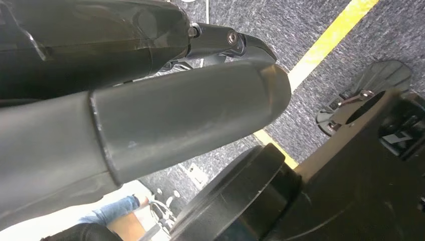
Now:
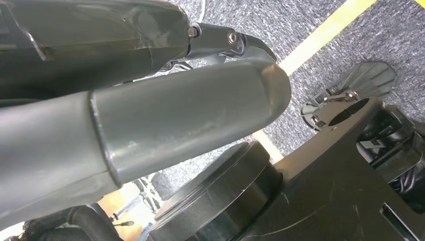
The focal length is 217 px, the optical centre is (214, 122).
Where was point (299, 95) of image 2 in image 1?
[312, 103]
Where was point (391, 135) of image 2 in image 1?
[417, 124]
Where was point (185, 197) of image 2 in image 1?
[198, 204]
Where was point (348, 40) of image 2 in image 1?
[355, 43]
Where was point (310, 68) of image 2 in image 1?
[320, 75]
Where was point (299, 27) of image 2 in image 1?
[303, 36]
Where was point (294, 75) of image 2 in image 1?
[304, 84]
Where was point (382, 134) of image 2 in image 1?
[406, 125]
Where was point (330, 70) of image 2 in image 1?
[341, 74]
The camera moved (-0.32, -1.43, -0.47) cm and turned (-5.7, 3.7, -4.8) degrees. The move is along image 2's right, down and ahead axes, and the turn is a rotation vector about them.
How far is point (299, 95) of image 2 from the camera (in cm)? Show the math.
Match in image 1: (312, 103)
Lens distortion: small
Without the rotation = (312, 103) rotated by (5.7, -3.7, 4.8) degrees = (299, 89)
Parallax in y = 89 − 95 = -6 px, too small to triangulate
Estimated depth ≈ 63.8 cm
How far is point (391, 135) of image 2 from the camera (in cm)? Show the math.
Match in image 1: (417, 124)
Lens distortion: small
Without the rotation = (417, 124) rotated by (5.7, -3.7, 4.8) degrees = (392, 118)
Parallax in y = 118 − 135 = -17 px
Pixels from centre = 118 − 122 = -4 px
Depth = (focal length × move down − pixels from centre × move ahead) / parallax = (217 × (-1.43) − (-4) × (-0.47)) / (-17) = (-310.31 − 1.88) / (-17) = -312.19 / (-17) = 18.4 cm
